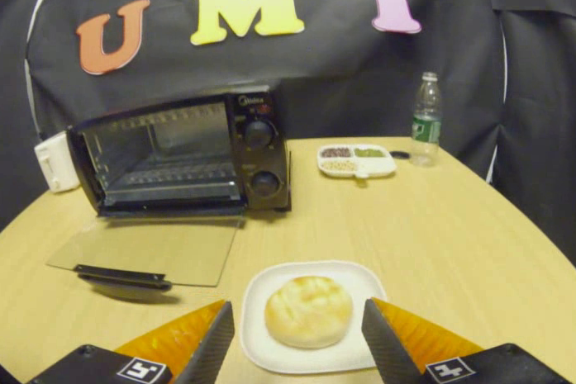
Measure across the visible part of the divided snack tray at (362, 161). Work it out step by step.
Physical size ~ 15.2 cm
Edge pixels: (317, 161), (393, 161)
Apparent size = 393 - 317 = 76 px
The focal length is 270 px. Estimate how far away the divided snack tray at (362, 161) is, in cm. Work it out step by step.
Distance = focal length * physical size / apparent size = 270 * 15.2 / 76 = 54.0 cm
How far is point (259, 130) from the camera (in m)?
0.311
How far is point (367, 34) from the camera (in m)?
0.636
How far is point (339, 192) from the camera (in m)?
0.435
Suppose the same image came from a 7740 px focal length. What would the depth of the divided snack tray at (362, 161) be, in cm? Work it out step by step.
Distance = focal length * physical size / apparent size = 7740 * 15.2 / 76 = 1548.0 cm
